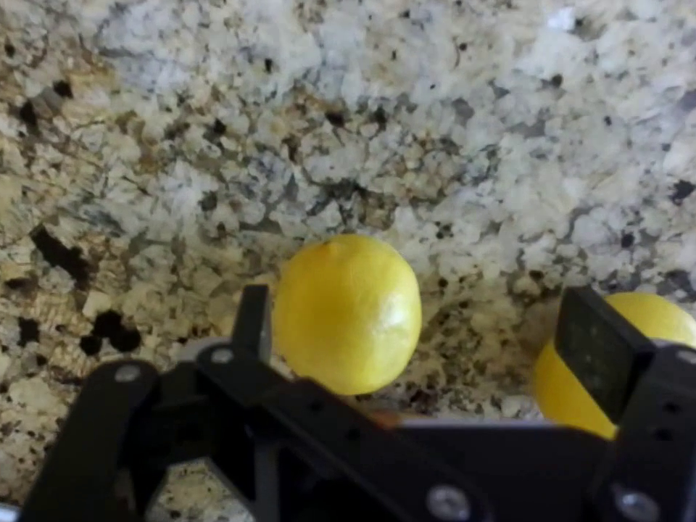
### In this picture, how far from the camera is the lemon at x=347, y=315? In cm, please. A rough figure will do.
18cm

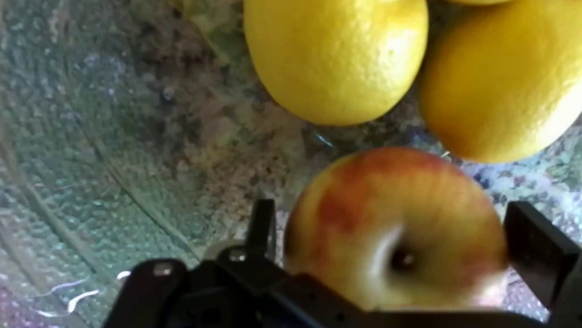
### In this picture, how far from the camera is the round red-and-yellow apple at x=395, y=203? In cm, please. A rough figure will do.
14cm

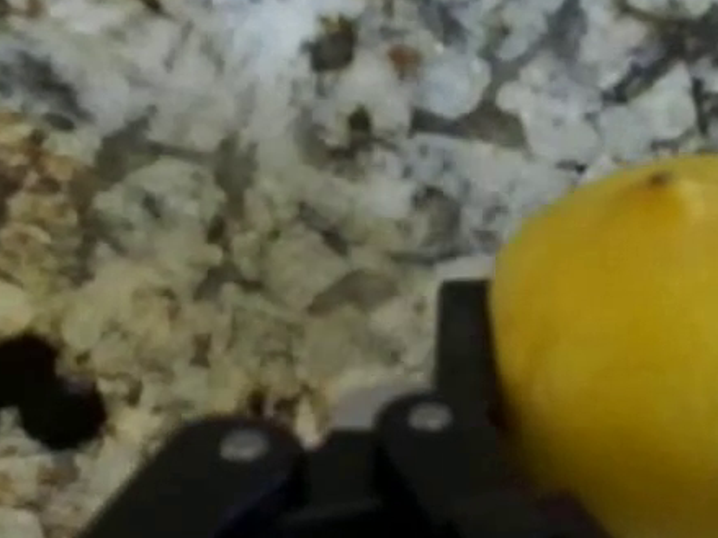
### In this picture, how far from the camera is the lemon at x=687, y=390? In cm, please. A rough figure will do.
13cm

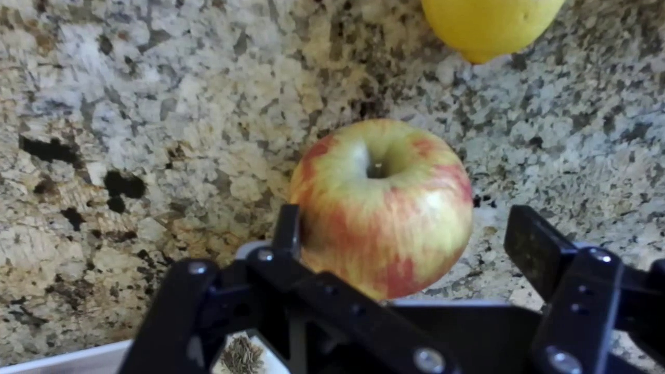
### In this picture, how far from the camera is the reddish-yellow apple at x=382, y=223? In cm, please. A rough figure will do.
14cm

